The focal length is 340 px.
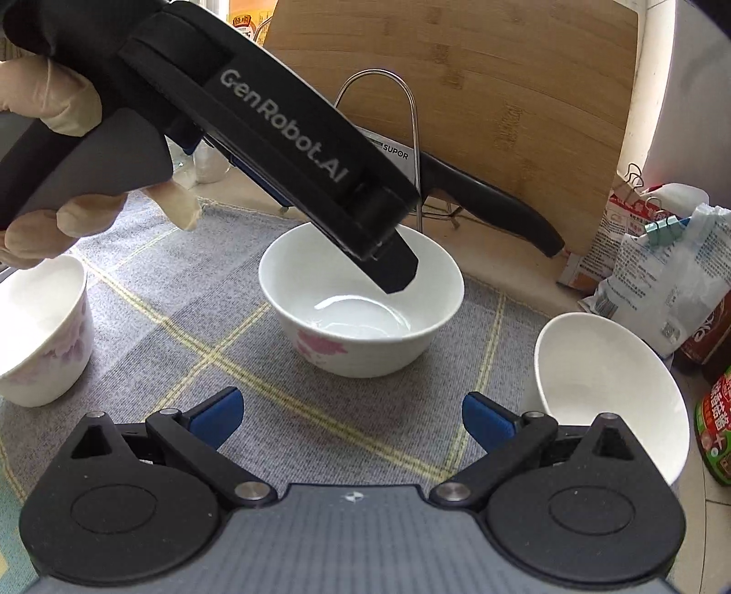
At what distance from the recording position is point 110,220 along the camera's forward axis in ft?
0.322

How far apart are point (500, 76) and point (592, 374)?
0.227 m

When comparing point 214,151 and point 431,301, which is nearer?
point 431,301

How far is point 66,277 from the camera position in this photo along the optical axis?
0.169m

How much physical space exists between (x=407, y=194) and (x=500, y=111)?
0.220m

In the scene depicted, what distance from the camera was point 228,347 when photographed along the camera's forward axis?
194mm

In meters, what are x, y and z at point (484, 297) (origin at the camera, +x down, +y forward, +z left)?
(-0.012, 0.248, -0.101)

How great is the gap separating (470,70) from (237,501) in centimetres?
29.8

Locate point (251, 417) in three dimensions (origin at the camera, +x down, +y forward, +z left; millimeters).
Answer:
(54, 163, 52)

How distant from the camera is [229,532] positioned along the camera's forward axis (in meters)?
0.044

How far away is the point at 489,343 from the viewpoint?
214 mm

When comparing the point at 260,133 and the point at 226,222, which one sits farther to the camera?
the point at 226,222

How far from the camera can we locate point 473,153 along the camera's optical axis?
23.3cm

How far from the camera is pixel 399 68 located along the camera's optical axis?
0.229 metres

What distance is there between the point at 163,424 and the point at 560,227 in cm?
27.5

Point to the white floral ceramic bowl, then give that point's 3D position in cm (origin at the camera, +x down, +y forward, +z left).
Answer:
(361, 311), at (-0.1, 21.9, -0.5)

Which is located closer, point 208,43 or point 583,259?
point 208,43

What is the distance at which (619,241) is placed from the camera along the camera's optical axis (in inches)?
9.03

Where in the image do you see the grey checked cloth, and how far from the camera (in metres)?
[183, 338], 0.195 metres
